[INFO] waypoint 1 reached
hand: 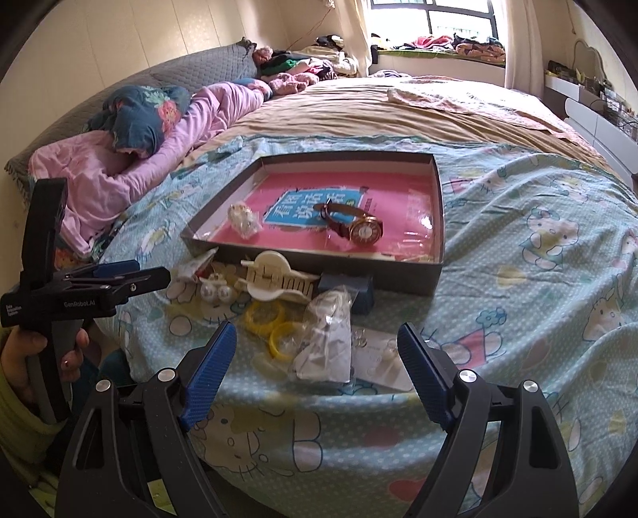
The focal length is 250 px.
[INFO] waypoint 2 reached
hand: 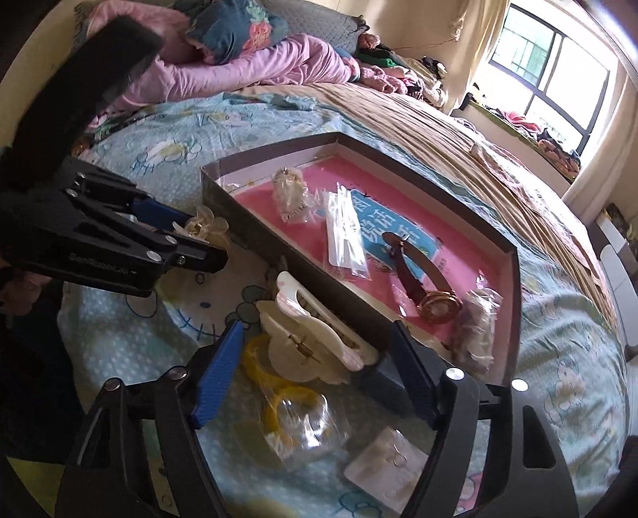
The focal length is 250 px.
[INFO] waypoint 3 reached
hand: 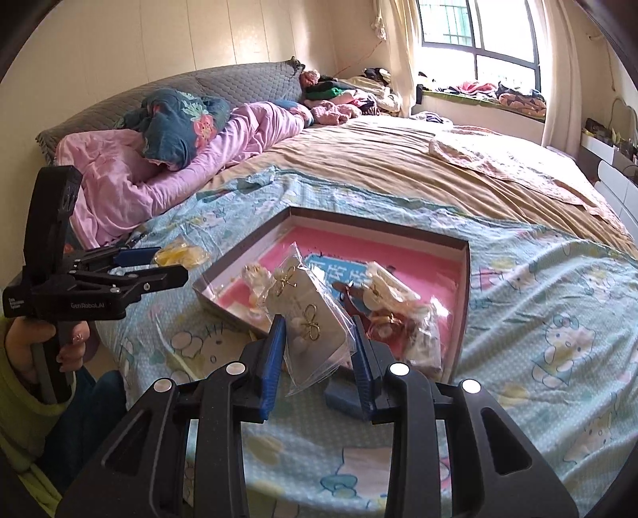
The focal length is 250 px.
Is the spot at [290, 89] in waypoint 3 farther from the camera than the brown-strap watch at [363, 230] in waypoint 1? Yep.
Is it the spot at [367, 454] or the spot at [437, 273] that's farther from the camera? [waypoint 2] The spot at [437, 273].
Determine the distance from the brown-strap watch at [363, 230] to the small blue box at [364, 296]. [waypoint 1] 3.2 inches.
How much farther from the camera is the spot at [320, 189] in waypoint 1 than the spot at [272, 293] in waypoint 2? 7.1 inches.
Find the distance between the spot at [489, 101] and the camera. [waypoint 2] 74.0 inches.
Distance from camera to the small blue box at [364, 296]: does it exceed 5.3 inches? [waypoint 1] Yep.
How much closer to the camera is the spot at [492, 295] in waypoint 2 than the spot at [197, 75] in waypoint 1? 41.3 inches.
